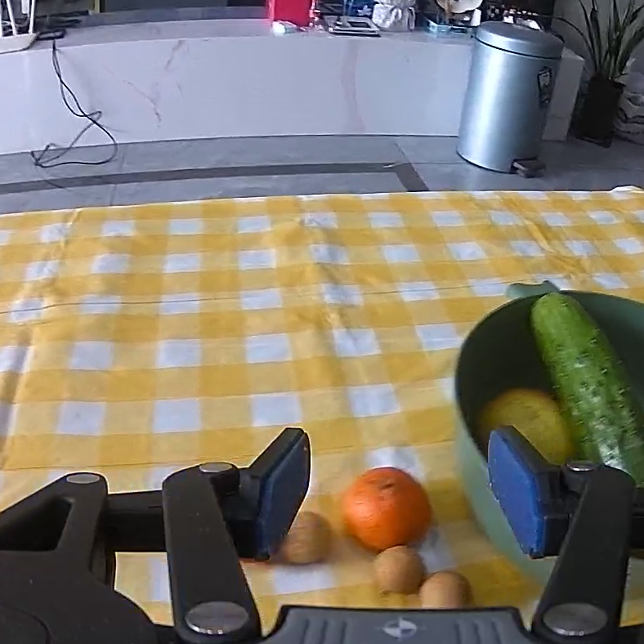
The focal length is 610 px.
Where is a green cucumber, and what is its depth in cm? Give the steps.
Position in the image: (588, 378)
Edge pixels: (561, 406), (626, 380)
Apparent size = sqrt((626 - 561)**2 + (406 - 380)**2) = 70 px
Real size ~ 3.6 cm
Depth = focal length * real size / apparent size = 610 * 3.6 / 70 = 31.4 cm
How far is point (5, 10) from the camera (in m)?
1.407
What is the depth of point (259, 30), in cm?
159.4
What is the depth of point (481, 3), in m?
1.865
